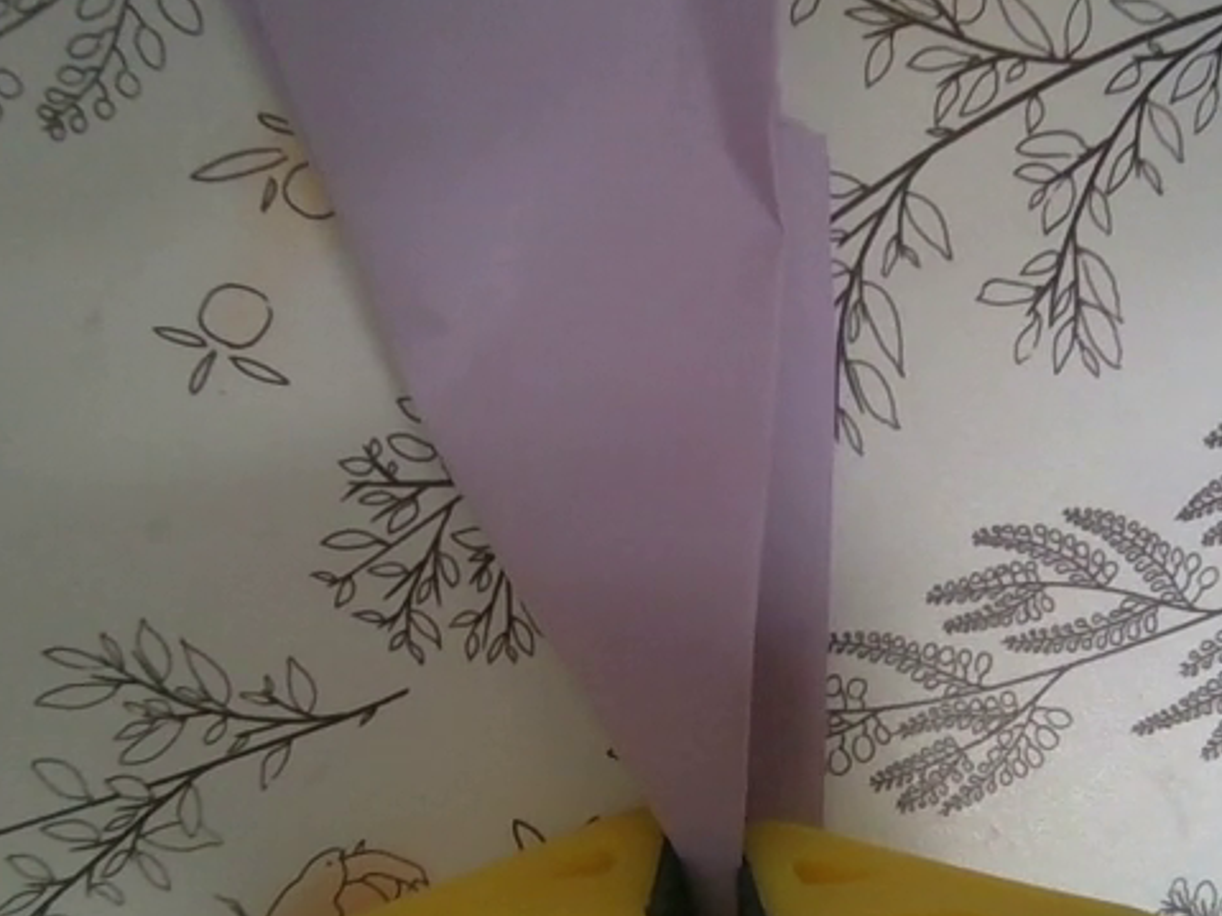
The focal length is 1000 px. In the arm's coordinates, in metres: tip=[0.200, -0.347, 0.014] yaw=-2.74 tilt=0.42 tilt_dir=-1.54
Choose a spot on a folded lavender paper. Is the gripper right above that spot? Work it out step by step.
Folded lavender paper: at (590, 338)
Spot straight below the gripper: (744, 855)
Error right in the image ≈ -0.013 m
Error up in the image ≈ 0.049 m
Image right, in the arm's axes = (cos(yaw), sin(yaw)) = (cos(-2.74), sin(-2.74)) = (-0.920, -0.391)
Image up, in the arm's axes = (-sin(yaw), cos(yaw)) = (0.391, -0.920)
Move = error right × image right + error up × image up = -0.013 × (-0.920, -0.391) + 0.049 × (0.391, -0.920) = (0.031, -0.040) m
Goal = tip + move = (0.200, -0.347) + (0.031, -0.040) = (0.231, -0.387) m
Length of the move = √(0.031² + (-0.040)²) = 0.051 m
Lined up (within 0.02 m)? 0.051 ≥ 0.02, so no
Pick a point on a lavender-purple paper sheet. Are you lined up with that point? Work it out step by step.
Lavender-purple paper sheet: at (565, 261)
Spot straight below the gripper: (744, 855)
Error right in the image ≈ -0.016 m
Error up in the image ≈ 0.055 m
Image right, in the arm's axes = (cos(yaw), sin(yaw)) = (cos(-2.74), sin(-2.74)) = (-0.920, -0.391)
Image up, in the arm's axes = (-sin(yaw), cos(yaw)) = (0.391, -0.920)
Move = error right × image right + error up × image up = -0.016 × (-0.920, -0.391) + 0.055 × (0.391, -0.920) = (0.036, -0.044) m
Goal = tip + move = (0.200, -0.347) + (0.036, -0.044) = (0.236, -0.391) m
Length of the move = √(0.036² + (-0.044)²) = 0.057 m
Lined up (within 0.02 m)? 0.057 ≥ 0.02, so no
